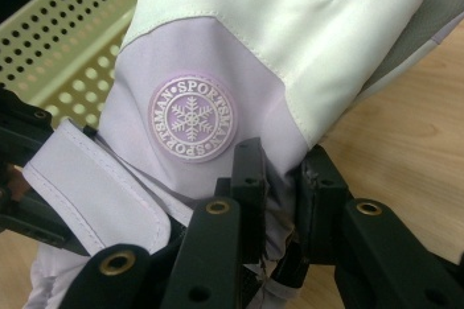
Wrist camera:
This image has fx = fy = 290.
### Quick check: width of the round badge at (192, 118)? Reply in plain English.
The span of the round badge at (192, 118) from edge to edge is 29 millimeters.

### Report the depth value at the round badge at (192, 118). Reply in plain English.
The photo places the round badge at (192, 118) at a depth of 94 millimeters.

